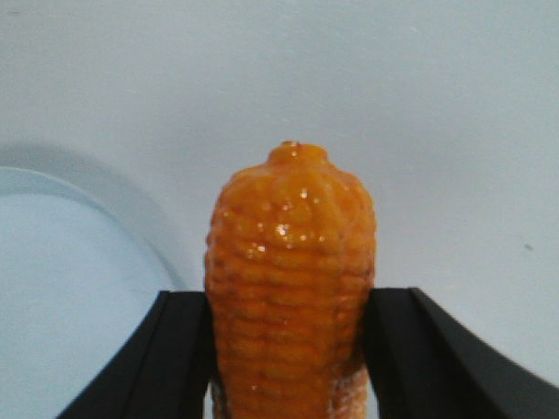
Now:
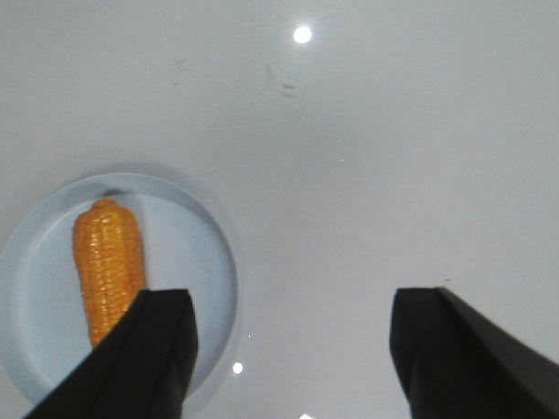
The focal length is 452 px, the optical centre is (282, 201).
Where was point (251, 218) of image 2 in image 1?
[177, 189]
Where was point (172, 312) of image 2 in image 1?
on the gripper
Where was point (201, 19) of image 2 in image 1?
out of view
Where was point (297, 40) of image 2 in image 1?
out of view
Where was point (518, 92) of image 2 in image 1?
out of view
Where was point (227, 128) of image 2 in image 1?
[112, 50]
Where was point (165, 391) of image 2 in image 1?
on the gripper
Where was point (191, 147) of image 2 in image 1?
[65, 94]
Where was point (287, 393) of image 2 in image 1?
out of view
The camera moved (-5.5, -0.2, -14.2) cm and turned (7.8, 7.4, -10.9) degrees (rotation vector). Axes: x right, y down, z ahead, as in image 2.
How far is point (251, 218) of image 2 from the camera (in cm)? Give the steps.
In image 1: (177, 189)
Lens distortion: small
Without the rotation = (177, 189) rotated by (-7.8, -7.4, 10.9) degrees = (112, 225)
Disparity in x = 112 - 251 = -139 px
Pixels from centre = 112 - 282 = -170 px
Depth = (focal length * move right - pixels from centre * move ahead) / disparity = (452 * (-5.5) - (-170) * (-14.2)) / (-139) = (-2486 - 2414) / (-139) = -4900 / (-139) = 35.3 cm
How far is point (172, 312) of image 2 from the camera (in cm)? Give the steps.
In image 1: it moves with the camera, so can't triangulate
Depth: about 10.0 cm
